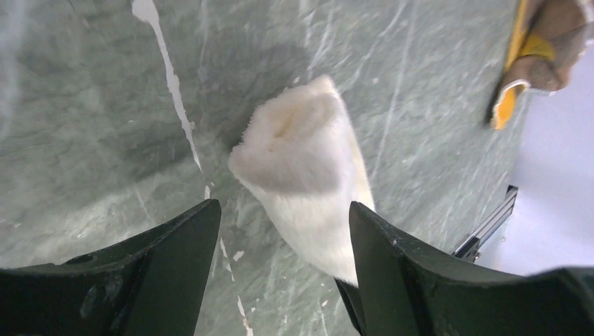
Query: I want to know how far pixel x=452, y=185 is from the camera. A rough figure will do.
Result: 43 centimetres.
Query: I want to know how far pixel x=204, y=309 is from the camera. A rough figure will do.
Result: 22 centimetres.
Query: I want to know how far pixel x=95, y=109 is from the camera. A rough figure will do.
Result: 14 centimetres.
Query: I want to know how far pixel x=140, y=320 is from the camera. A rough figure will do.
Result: 7 centimetres.
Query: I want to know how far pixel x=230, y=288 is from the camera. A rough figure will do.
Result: 23 centimetres.
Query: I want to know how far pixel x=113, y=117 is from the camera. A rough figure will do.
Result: 14 centimetres.
